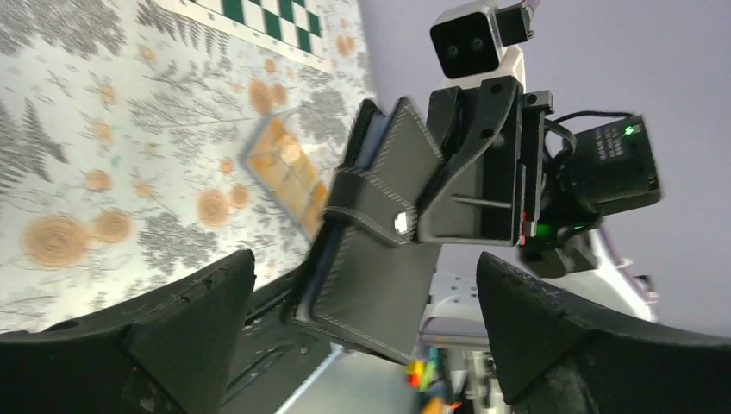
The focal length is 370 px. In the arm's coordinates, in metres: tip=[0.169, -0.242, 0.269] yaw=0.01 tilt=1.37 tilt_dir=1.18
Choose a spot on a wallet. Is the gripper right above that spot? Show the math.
Wallet: pixel (359, 297)
Spot straight below the gripper: (361, 257)
Error right in the picture ≈ -0.001 m
Error up in the picture ≈ -0.016 m
Picture right, in the arm's axes = (cos(yaw), sin(yaw)) = (cos(0.01), sin(0.01)) = (1.000, 0.010)
Picture up, in the arm's axes = (-sin(yaw), cos(yaw)) = (-0.010, 1.000)
Move = error right × picture right + error up × picture up = -0.001 × (1.000, 0.010) + (-0.016) × (-0.010, 1.000) = (-0.001, -0.016) m
New position = tip + move = (0.169, -0.242) + (-0.001, -0.016) = (0.168, -0.258) m
Distance to move = √((-0.001)² + (-0.016)²) = 0.016 m
Lined up (within 0.02 m)? 0.016 < 0.02, so yes
